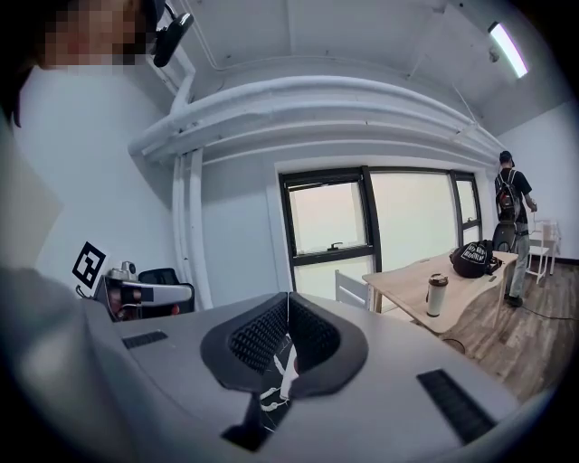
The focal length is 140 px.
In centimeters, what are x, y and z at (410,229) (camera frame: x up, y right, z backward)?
(-0.5, 146.0, -134.0)

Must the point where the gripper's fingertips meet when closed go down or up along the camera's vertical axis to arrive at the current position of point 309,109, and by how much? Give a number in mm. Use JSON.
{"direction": "up", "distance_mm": 868}

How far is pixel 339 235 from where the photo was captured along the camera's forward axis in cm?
142.2

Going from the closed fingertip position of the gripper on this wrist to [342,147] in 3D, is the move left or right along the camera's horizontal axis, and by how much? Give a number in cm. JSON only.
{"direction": "right", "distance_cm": 48.2}

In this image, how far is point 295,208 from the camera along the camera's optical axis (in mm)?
1447

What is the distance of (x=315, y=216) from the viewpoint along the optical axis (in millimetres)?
1436

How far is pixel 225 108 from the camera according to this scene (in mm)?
622

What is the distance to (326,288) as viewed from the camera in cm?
138.2

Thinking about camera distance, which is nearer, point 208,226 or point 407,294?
point 407,294

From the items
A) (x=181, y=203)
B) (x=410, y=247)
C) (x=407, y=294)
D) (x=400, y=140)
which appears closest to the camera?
(x=407, y=294)

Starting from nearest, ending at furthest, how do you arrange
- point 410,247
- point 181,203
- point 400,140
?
point 181,203 → point 400,140 → point 410,247

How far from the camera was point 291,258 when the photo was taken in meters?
1.361

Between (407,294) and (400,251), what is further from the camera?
(400,251)

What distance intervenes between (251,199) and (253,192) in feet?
0.209

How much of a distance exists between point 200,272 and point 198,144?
1.001 meters

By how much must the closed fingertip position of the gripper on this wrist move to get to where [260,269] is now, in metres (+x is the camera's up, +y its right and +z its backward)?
(-0.285, -0.234, -0.977)

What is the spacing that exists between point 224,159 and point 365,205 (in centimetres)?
149.7

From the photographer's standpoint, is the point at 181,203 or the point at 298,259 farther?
the point at 298,259

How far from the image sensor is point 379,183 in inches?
54.55

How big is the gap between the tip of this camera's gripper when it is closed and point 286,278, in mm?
1025

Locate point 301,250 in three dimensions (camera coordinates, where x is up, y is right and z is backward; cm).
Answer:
(-22.5, 13.0, -143.2)

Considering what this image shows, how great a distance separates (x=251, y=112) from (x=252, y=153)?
39.0 cm

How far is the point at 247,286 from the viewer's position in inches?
42.57

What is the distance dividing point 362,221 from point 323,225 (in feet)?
1.458

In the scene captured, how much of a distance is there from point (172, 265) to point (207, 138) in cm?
112.8

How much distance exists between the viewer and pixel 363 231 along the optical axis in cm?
140.0

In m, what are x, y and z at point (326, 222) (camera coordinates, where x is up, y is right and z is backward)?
(0.073, 0.391, -1.431)
